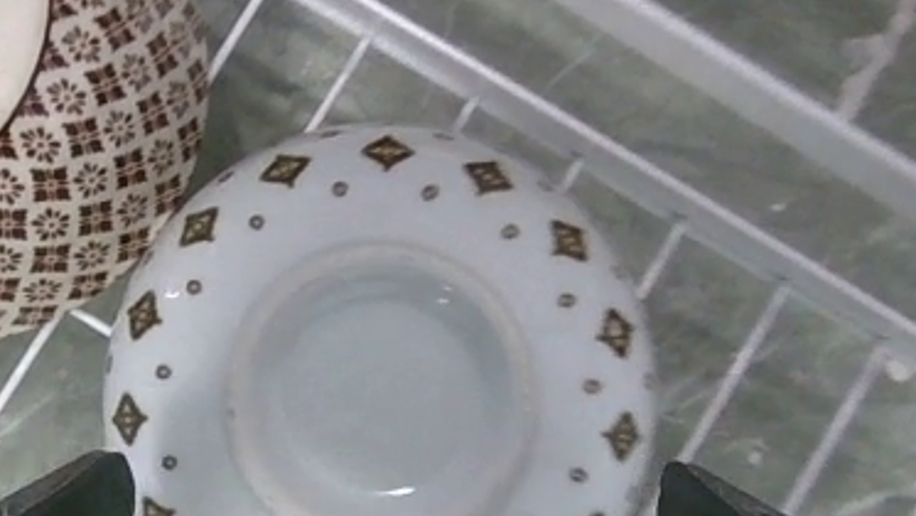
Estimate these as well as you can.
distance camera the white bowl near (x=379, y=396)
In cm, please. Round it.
15 centimeters
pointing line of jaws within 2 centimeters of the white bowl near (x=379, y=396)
yes
